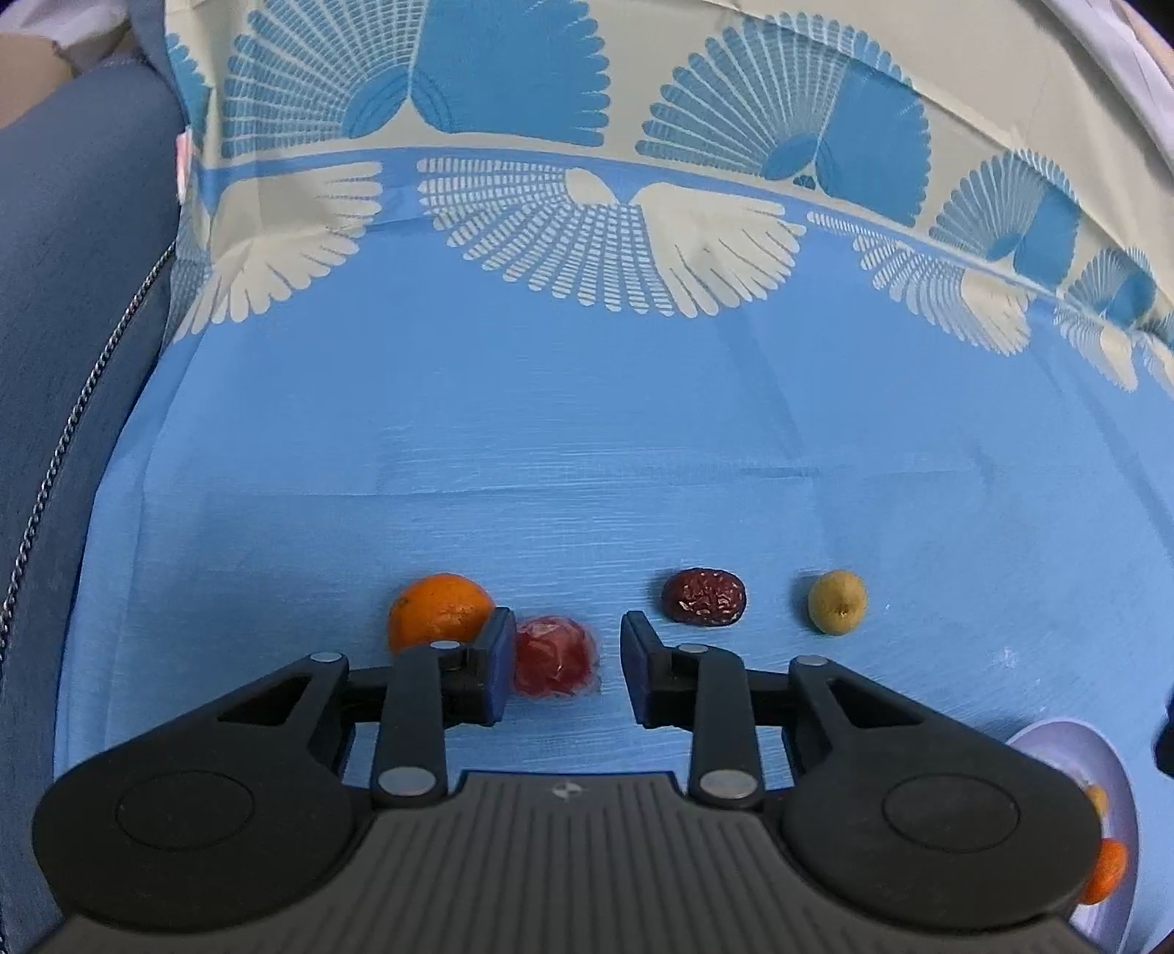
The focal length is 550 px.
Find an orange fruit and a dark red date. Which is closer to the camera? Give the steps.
Orange fruit: at (442, 604), depth ≈ 16.4 cm
Dark red date: at (698, 597), depth ≈ 19.5 cm
Compare the depths: 16.4 < 19.5
Closer to the camera: orange fruit
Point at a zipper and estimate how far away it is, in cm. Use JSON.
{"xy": [140, 296], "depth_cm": 22.5}
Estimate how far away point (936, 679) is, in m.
0.20
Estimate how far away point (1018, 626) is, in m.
0.21
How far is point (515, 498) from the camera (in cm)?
22.3
